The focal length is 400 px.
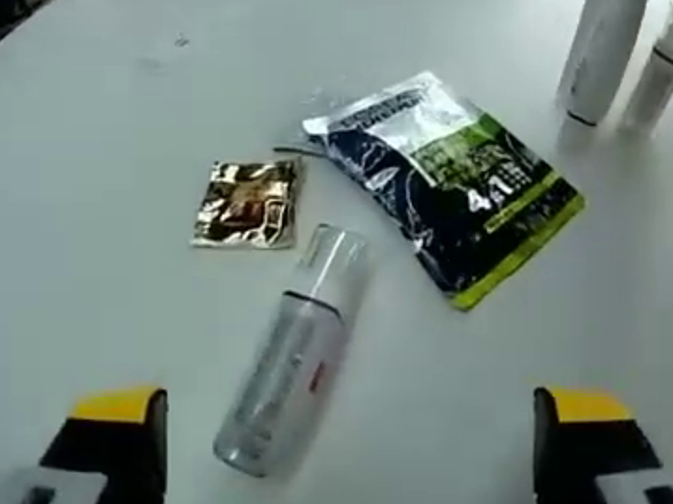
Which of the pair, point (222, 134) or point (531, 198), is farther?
point (222, 134)

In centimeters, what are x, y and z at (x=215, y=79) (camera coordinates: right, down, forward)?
(-10.8, -14.8, 31.3)

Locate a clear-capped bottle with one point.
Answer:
(284,377)

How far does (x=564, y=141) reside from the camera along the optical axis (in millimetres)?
247

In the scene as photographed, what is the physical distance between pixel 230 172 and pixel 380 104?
0.118 metres

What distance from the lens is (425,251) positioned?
213 mm

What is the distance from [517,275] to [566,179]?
0.086 metres

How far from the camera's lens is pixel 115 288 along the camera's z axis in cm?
22.1

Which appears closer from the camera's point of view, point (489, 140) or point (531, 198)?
point (531, 198)

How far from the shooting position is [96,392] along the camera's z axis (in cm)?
18.9

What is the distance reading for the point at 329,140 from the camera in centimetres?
25.5

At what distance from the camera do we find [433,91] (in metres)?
0.277

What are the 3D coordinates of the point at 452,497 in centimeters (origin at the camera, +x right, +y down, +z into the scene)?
(5.2, 11.6, 15.3)

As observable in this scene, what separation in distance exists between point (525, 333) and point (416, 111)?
0.168m

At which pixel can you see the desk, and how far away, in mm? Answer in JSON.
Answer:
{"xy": [42, 140], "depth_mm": 306}

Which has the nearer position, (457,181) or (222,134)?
(457,181)

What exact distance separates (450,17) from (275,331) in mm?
348

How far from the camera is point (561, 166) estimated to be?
0.237 metres

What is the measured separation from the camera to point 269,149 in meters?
0.264
